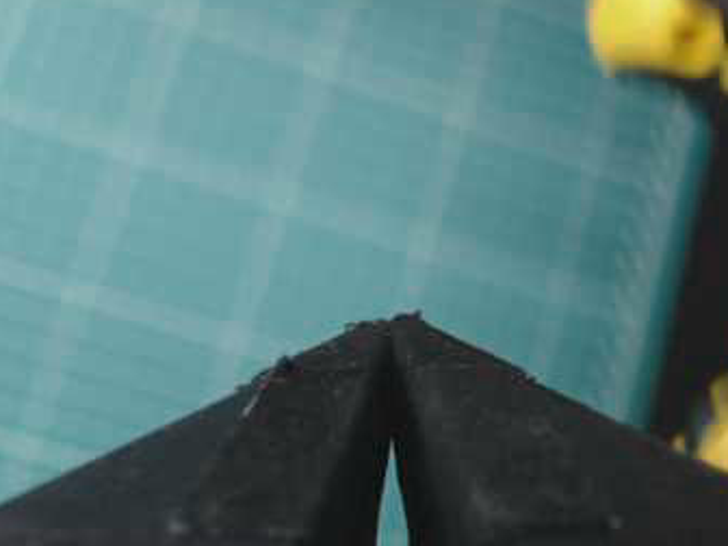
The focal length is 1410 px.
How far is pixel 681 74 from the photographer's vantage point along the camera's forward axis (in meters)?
0.288

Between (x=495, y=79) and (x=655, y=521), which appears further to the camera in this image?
(x=495, y=79)

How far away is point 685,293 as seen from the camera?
465mm

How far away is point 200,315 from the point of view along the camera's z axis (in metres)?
0.419

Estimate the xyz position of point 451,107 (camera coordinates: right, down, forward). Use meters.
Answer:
(0.028, -0.053, 0.450)

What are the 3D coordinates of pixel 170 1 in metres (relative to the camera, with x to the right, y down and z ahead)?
(-0.059, -0.083, 0.432)

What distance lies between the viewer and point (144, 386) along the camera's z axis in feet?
1.351

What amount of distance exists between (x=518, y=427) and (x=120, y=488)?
0.034 metres

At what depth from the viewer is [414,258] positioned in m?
0.440

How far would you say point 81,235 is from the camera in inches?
16.30

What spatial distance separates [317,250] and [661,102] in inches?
5.12

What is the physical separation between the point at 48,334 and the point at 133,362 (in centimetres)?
2.6

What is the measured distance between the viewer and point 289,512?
0.087 meters

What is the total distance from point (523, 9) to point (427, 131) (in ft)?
0.177

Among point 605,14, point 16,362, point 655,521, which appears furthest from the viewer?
point 16,362

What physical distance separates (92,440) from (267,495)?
12.82 inches

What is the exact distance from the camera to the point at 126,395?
0.410 m

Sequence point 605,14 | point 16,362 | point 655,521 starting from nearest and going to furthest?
1. point 655,521
2. point 605,14
3. point 16,362

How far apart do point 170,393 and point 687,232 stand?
0.180 metres

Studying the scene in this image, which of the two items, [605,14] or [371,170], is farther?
[371,170]

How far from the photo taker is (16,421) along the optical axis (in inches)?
15.79

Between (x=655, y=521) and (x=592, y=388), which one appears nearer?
(x=655, y=521)

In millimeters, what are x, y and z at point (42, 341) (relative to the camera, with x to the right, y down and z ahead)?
(-93, 20, 406)
